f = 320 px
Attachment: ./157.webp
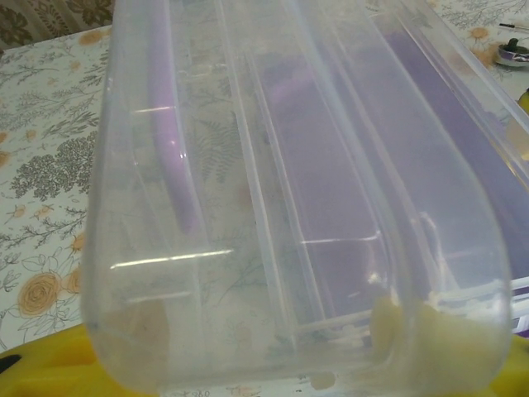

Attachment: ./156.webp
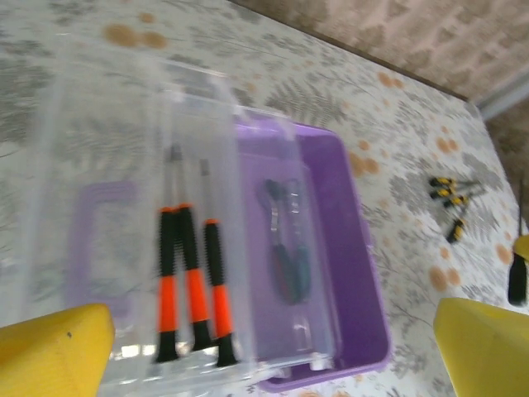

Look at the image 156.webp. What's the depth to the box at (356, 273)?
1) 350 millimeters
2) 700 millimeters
1)

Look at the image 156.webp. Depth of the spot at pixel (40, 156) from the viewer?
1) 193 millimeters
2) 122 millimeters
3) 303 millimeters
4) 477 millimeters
3)

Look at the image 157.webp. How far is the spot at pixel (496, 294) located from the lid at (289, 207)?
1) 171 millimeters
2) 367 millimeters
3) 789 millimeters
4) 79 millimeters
1)

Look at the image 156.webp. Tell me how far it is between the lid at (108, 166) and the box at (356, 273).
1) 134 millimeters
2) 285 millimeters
2)

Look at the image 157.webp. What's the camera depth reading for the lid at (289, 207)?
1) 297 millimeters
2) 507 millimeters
1)

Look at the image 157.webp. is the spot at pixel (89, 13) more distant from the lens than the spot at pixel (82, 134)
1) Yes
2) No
1)

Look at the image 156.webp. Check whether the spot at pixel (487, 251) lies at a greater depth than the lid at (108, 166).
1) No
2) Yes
2)

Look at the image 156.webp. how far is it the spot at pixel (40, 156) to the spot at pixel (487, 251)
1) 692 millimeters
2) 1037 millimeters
1)

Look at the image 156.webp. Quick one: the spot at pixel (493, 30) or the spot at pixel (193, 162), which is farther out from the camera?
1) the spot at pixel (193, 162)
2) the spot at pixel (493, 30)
2)

